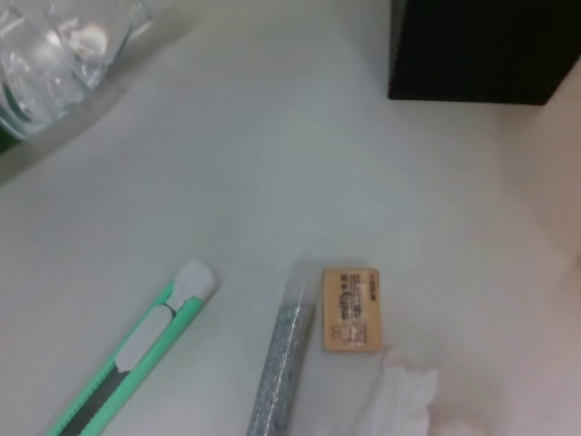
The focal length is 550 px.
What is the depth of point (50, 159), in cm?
25.0
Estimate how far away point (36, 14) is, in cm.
24.2
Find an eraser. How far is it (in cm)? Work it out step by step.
Pixel: (352, 309)
Opposite edges: (350, 268), (352, 351)
Apparent size = √((352 - 350)² + (351 - 268)²) = 83 px
Actual size ≈ 3.2 cm
Depth = focal length · actual size / apparent size = 550 · 3.2 / 83 = 21.2 cm
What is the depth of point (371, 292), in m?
0.213
